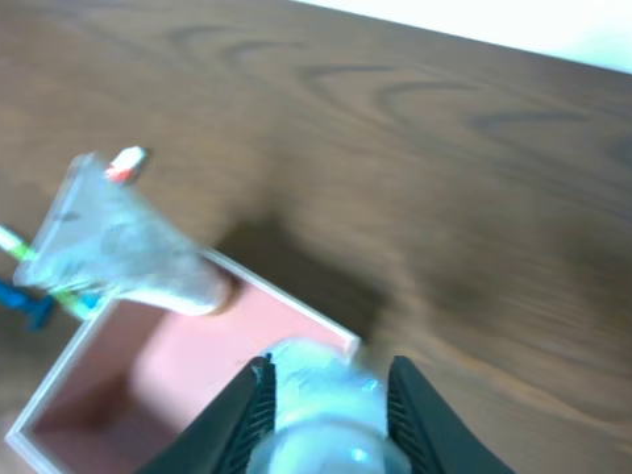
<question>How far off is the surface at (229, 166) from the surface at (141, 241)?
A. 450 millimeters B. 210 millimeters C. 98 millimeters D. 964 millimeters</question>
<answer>B</answer>
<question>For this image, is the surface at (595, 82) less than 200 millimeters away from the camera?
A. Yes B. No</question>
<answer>B</answer>
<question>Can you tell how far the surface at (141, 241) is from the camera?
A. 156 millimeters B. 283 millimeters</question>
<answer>B</answer>
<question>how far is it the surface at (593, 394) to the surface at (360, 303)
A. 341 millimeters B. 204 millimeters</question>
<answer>B</answer>
